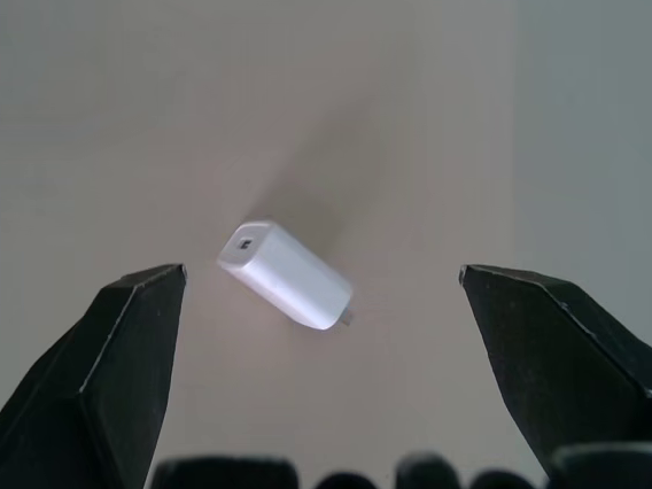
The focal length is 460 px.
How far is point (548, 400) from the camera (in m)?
0.073
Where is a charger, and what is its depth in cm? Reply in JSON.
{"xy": [285, 276], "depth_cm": 20.9}
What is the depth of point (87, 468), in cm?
6.2
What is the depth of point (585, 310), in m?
0.070
